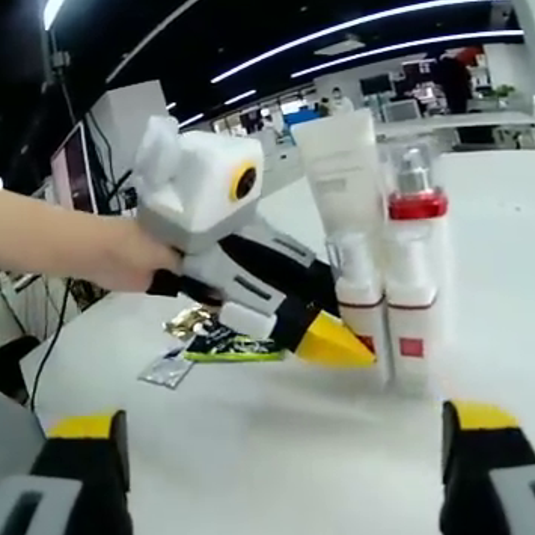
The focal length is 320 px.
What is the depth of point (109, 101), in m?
3.560
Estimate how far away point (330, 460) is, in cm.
17.3
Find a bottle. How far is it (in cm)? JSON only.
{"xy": [362, 279], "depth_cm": 17.2}
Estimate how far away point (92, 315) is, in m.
0.520
